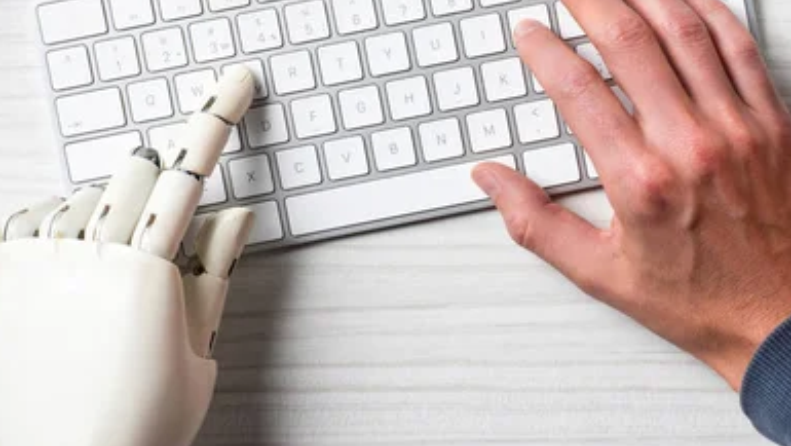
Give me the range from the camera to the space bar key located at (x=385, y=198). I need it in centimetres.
Approx. 66.0 cm.

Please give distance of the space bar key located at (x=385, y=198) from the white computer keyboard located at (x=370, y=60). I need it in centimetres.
Approx. 5.5 cm.

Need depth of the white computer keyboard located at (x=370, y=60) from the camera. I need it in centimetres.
Approx. 65.8 cm.

